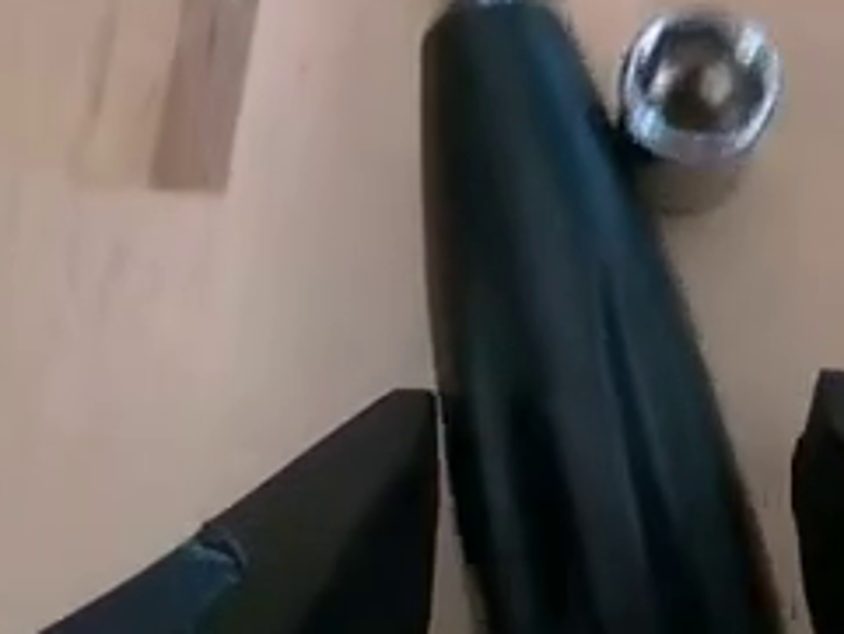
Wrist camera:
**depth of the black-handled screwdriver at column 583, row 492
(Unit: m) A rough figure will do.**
That's 0.10 m.

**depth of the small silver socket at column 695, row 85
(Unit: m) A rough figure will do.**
That's 0.12 m.

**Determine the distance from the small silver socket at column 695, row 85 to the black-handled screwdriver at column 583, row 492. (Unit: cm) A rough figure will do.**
It comes to 4 cm.

